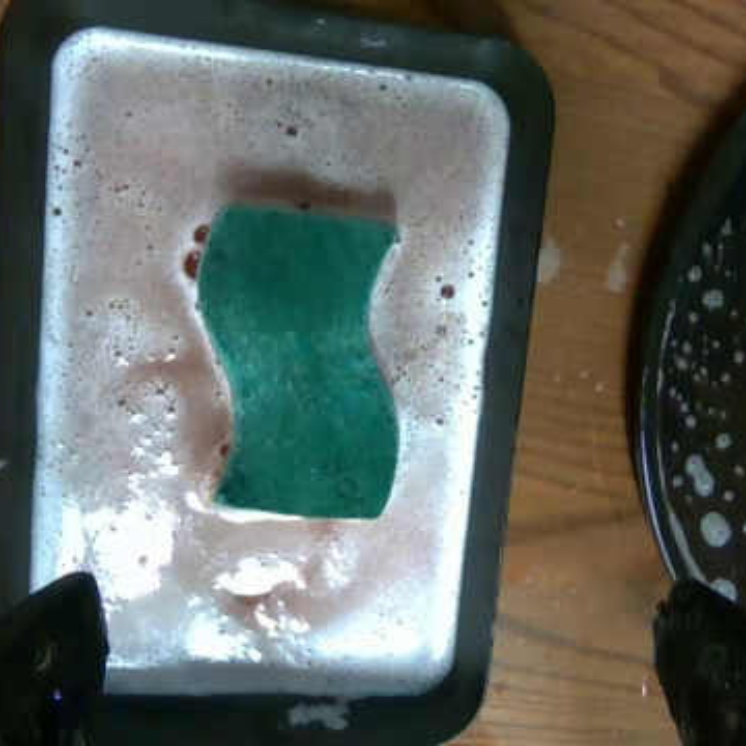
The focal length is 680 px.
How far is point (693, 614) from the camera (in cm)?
8.6
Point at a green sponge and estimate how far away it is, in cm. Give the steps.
Pixel: (291, 262)
Edges: (296, 213), (302, 515)
Size in the image = √((302 − 296)² + (515 − 213)²) = 302 px
Physical size ≈ 11.2 cm
Distance from the camera = focal length × physical size ÷ size in the image = 680 × 11.2 ÷ 302 = 25.2 cm
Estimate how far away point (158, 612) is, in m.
0.272
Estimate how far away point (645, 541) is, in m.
0.315
